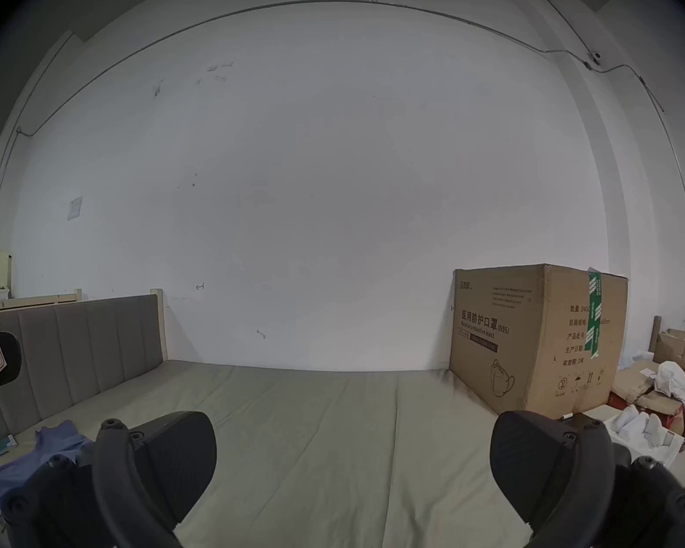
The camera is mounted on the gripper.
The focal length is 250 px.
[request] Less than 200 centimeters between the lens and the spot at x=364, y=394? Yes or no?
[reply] yes
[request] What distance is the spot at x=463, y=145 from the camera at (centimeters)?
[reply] Somewhere near 113.2 centimeters.
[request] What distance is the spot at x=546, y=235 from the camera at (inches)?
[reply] I'd say 43.2 inches.
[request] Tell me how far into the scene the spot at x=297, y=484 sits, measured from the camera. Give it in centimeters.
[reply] I'd estimate 37.9 centimeters.
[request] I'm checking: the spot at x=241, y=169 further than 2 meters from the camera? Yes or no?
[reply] no
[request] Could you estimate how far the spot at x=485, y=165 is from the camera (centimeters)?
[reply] 112.5 centimeters from the camera.
